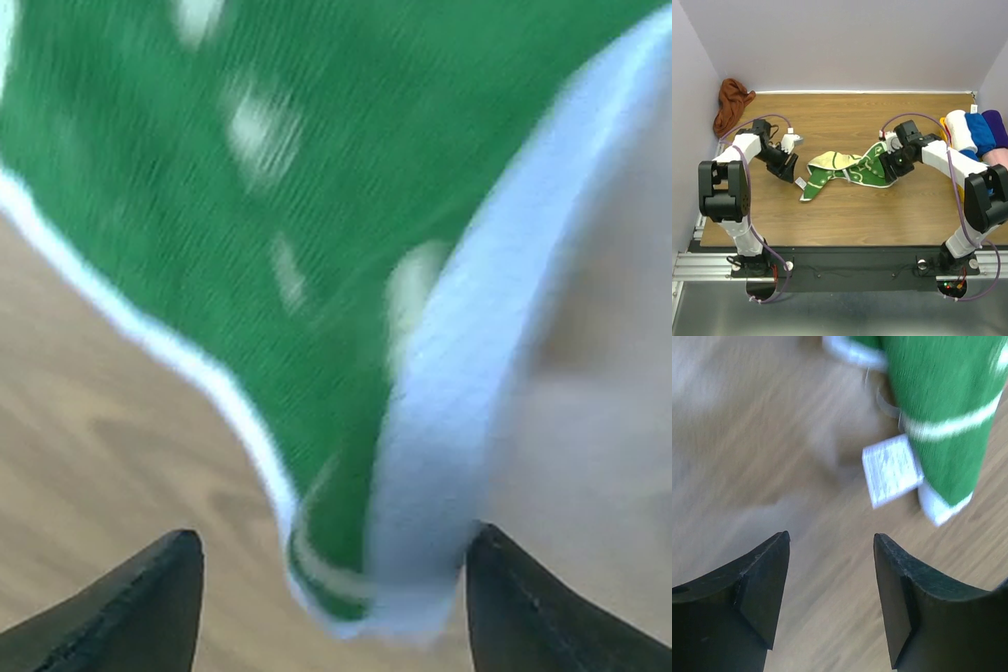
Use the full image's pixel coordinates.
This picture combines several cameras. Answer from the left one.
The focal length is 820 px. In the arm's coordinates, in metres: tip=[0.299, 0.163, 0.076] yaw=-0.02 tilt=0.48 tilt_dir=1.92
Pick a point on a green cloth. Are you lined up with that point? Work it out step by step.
Green cloth: pixel (316, 207)
Going straight down, the gripper lands at: (364, 466)
Gap right in the image: about -0.011 m
Gap up in the image: about 0.054 m
Image right, in the arm's axes = (cos(yaw), sin(yaw)) = (cos(-0.02), sin(-0.02)) = (1.000, -0.020)
Image up, in the arm's axes = (-sin(yaw), cos(yaw)) = (0.020, 1.000)
Move = gap right * image right + gap up * image up = -0.011 * (1.000, -0.020) + 0.054 * (0.020, 1.000) = (-0.010, 0.054) m
Goal = tip + move = (0.299, 0.163) + (-0.010, 0.054) = (0.289, 0.217) m
Distance to move = sqrt((-0.010)^2 + 0.054^2) = 0.055 m
Lined up (within 0.02 m)? 0.055 >= 0.02, so no
